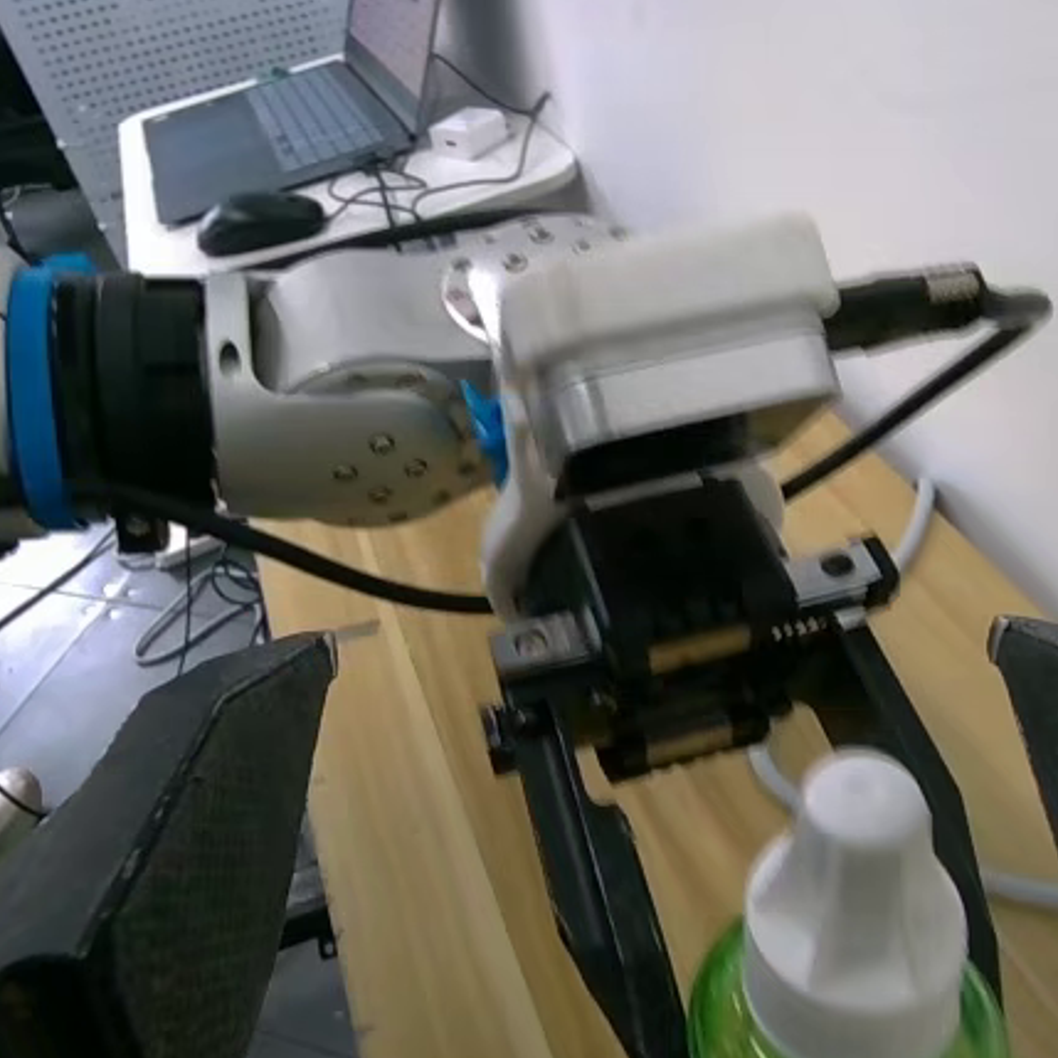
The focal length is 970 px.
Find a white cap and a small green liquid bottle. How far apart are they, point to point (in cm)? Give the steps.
White cap: at (857, 928), depth ≈ 11.1 cm
Small green liquid bottle: at (844, 1019), depth ≈ 11.4 cm
Gap across the image ≈ 1.2 cm
Depth gap = 11.4 − 11.1 = 0.3 cm
Total distance = √(gap across the image² + depth gap²) = √(1.2² + 0.3²) = 1.2 cm
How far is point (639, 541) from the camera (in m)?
0.18
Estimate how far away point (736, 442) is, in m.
0.15
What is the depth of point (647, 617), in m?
0.17
